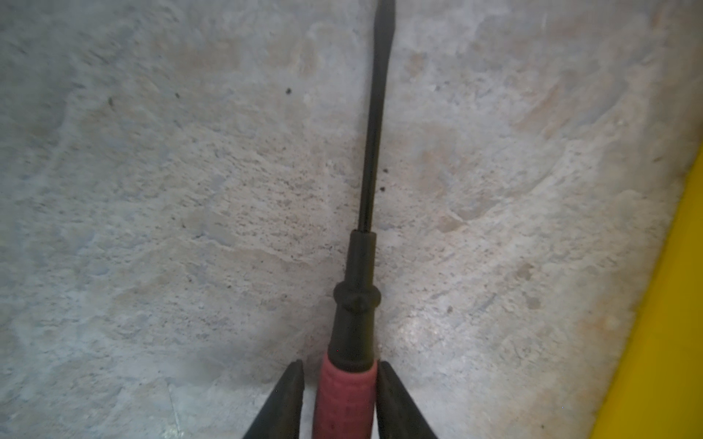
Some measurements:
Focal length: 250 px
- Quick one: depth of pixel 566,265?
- 9.0 centimeters
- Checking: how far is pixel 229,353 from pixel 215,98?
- 8.5 centimeters
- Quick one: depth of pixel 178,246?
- 8.5 centimeters
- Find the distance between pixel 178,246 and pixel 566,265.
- 13.9 centimeters
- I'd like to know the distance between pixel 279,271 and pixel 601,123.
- 11.7 centimeters
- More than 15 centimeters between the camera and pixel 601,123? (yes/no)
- no
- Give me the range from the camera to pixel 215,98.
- 7.6 centimeters
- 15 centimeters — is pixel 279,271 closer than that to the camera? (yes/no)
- yes
